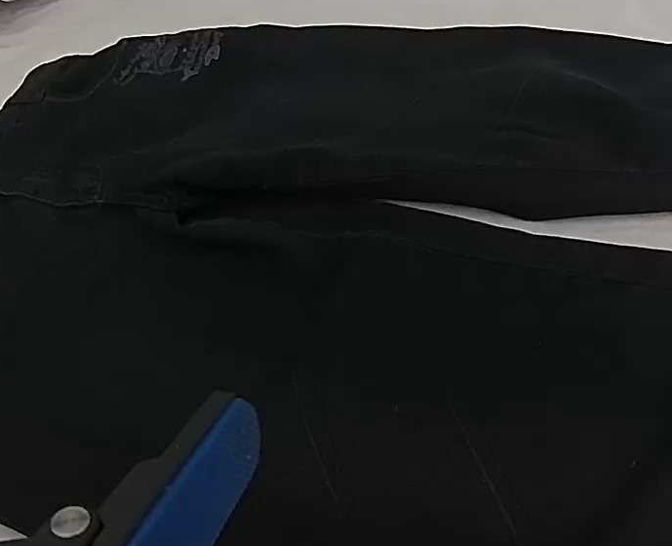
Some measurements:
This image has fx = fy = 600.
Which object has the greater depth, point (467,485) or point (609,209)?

Point (609,209) is further away.

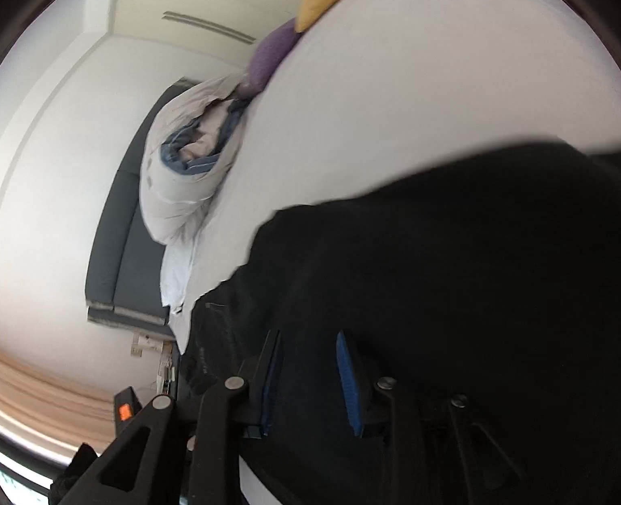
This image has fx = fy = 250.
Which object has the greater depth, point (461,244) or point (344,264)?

Point (344,264) is further away.

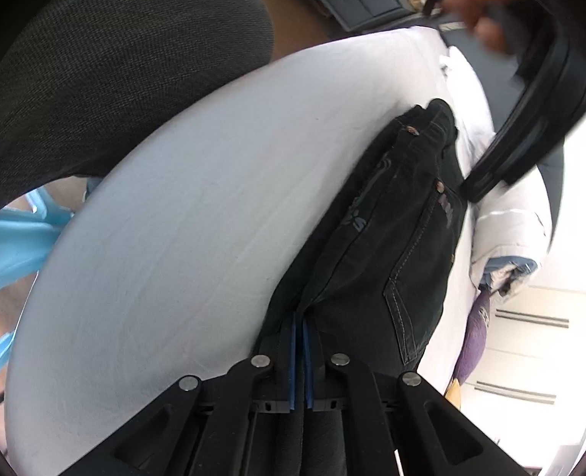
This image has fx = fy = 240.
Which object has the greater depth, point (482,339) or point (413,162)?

Point (482,339) is further away.

